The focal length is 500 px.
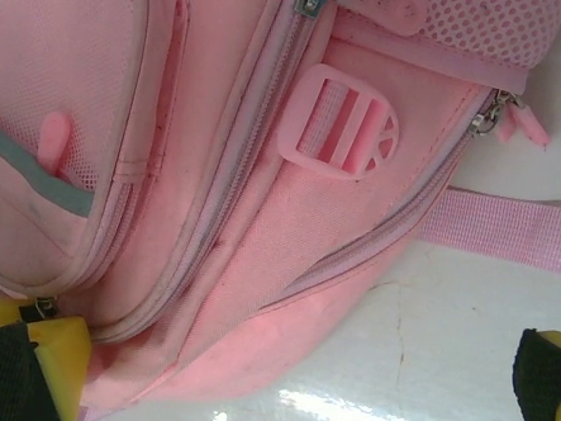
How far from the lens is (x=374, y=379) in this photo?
0.809 feet

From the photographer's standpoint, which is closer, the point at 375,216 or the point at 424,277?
the point at 375,216

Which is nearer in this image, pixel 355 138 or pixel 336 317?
pixel 355 138

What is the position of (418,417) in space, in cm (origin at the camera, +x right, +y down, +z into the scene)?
(6.3, 9.4, 23.6)

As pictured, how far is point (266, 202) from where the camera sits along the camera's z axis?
173 mm

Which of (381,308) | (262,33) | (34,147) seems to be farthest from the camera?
(381,308)

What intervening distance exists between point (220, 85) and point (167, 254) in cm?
6.2

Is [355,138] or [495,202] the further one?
[495,202]

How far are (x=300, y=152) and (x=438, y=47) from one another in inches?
2.32

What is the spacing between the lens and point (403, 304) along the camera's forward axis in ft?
0.78

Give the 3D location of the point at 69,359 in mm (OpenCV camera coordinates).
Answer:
(-74, 52, 174)

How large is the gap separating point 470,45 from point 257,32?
0.07 meters

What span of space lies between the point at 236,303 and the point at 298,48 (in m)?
0.09

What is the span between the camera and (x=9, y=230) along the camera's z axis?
0.657 ft

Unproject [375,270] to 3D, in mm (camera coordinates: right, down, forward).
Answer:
(38, 24, 204)

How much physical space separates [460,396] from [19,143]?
0.706 feet

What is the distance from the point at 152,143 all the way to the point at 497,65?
12.1 cm

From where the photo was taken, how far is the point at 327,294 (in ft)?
0.68

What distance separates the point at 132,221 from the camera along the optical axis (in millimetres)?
184

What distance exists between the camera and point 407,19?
15.9 cm

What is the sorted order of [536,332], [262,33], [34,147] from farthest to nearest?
[34,147], [262,33], [536,332]

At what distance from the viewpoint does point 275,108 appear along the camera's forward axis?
0.531 ft

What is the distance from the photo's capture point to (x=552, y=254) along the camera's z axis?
0.668ft
